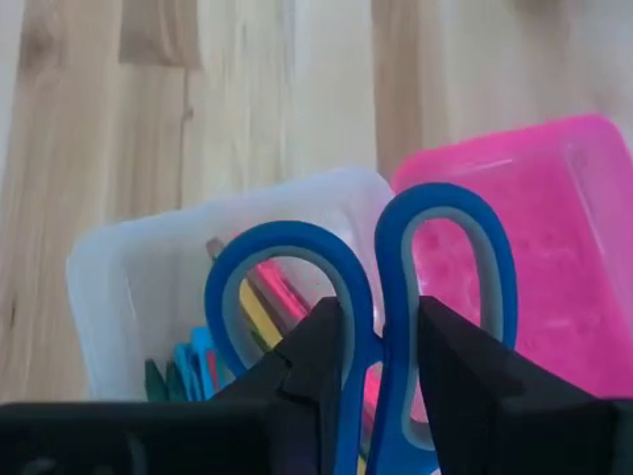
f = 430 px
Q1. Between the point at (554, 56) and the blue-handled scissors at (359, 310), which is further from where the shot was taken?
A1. the point at (554, 56)

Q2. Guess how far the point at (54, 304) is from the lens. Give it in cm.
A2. 19.0 cm.

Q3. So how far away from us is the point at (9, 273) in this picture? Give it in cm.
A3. Approximately 19.0 cm.

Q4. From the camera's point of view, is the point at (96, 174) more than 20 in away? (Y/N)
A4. N

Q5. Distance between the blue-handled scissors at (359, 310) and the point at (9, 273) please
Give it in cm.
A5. I'd say 17.0 cm.

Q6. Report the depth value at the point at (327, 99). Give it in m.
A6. It's roughly 0.229 m from the lens.

